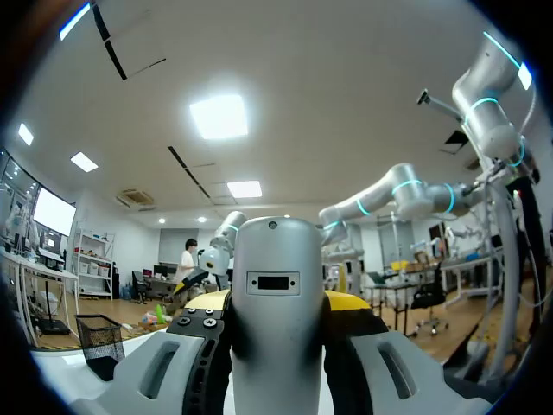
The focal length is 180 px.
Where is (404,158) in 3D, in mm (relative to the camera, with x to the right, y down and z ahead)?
(2161, -963, 2557)

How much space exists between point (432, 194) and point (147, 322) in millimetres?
2988

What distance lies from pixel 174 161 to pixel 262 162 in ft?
4.65

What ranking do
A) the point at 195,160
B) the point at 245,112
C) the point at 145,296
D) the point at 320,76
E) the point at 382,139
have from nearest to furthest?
the point at 320,76 < the point at 245,112 < the point at 382,139 < the point at 195,160 < the point at 145,296

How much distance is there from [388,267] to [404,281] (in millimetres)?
2913

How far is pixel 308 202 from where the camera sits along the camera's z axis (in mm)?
4191

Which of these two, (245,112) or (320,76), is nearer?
(320,76)

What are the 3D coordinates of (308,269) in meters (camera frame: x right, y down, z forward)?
(0.013, 0.026, 0.084)

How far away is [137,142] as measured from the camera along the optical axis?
1861 millimetres

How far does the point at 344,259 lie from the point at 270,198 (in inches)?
90.16

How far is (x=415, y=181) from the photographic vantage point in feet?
1.61

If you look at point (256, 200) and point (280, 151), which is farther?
point (256, 200)

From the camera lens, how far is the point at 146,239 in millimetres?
4685

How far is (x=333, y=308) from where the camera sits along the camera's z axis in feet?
0.26

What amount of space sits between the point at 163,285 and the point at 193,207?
8.412 ft

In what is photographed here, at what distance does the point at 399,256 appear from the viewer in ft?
12.42

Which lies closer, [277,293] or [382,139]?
[277,293]

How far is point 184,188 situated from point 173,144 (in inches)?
52.87

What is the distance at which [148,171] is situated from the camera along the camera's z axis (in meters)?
2.55

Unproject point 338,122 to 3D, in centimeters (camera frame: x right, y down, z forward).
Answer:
(70.9, -113.0, 198.3)

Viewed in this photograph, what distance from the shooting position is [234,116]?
178.2 centimetres

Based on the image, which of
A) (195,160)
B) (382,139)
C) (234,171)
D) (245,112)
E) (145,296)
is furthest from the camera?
(145,296)

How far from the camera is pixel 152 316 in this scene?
173.2 centimetres
